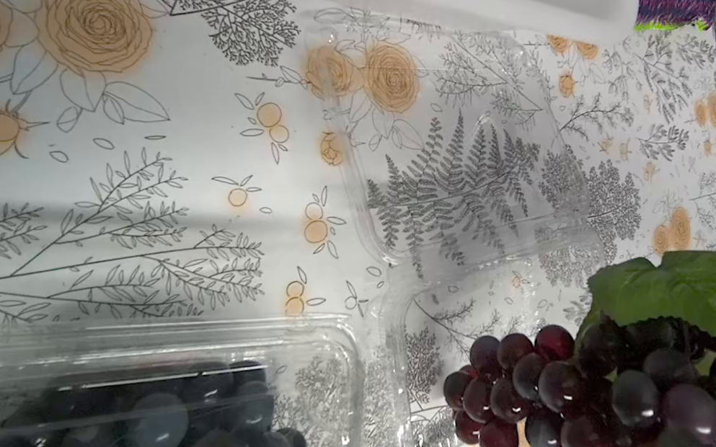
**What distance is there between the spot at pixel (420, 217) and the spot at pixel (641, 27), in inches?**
about 12.3 in

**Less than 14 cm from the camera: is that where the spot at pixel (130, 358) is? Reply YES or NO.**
NO

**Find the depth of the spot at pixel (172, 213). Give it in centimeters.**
about 23.4 cm

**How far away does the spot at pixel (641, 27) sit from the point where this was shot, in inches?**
about 16.4 in

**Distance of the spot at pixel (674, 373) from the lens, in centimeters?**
about 17.4 cm

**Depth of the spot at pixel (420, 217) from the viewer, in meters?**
about 0.298 m

